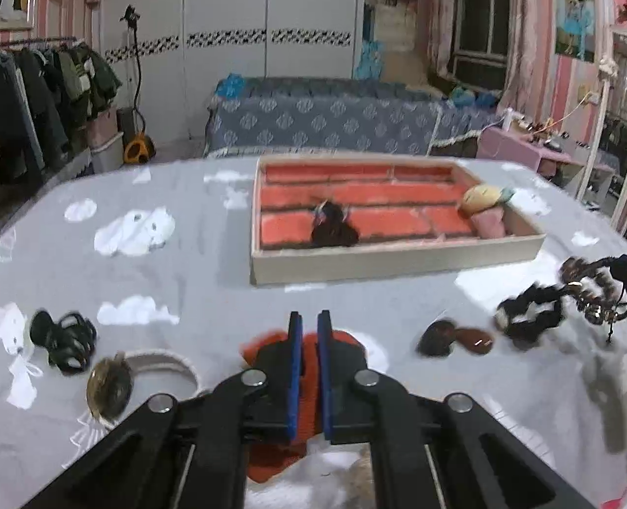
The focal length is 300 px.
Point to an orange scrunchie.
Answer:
[310, 378]

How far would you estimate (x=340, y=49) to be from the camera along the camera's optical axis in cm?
288.8

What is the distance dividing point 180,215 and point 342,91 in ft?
9.431

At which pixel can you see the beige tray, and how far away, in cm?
(396, 259), 25.9 cm

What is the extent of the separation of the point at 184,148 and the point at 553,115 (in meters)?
3.511

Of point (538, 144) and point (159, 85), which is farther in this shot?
point (159, 85)

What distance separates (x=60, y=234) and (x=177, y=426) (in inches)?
15.12

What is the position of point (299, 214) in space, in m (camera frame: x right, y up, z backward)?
(-0.016, 0.047, -0.356)

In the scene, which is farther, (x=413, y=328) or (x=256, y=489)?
(x=413, y=328)

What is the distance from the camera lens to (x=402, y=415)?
6.3 centimetres

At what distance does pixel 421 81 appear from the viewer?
3172 mm

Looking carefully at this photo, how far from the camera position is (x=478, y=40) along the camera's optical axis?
231.8 centimetres

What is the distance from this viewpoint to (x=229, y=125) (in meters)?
1.335

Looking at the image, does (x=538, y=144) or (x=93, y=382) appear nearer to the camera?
(x=93, y=382)

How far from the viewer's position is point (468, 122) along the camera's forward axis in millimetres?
1618

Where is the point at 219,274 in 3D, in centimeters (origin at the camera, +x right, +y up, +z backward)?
(-8.6, -1.8, -26.8)

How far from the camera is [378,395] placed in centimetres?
7.1

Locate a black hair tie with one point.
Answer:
(62,340)

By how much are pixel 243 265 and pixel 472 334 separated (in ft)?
0.693

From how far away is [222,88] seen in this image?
7.444ft
